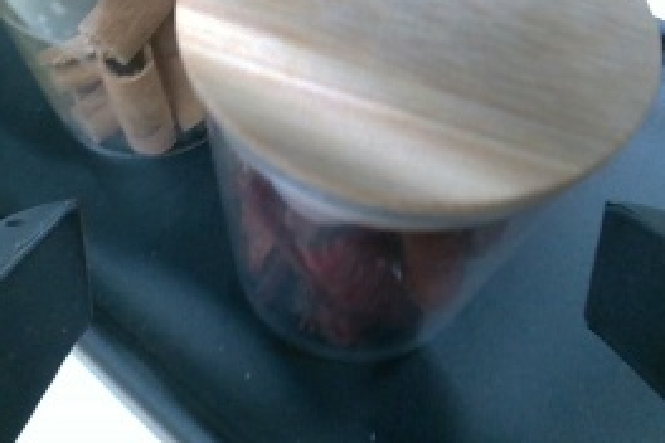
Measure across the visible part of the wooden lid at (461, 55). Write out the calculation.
True size ~ 6.5 cm
Edge pixels: (182, 55), (658, 55)
Size in the image = 658 - 182 = 476 px
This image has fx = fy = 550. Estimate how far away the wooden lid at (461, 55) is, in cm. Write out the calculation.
Depth = focal length * true size / size in the image = 550 * 6.5 / 476 = 7.5 cm
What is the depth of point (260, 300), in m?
0.13
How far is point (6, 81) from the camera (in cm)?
18.4
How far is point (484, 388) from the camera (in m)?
0.14
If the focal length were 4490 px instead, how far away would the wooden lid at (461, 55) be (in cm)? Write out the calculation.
Depth = focal length * true size / size in the image = 4490 * 6.5 / 476 = 61.3 cm
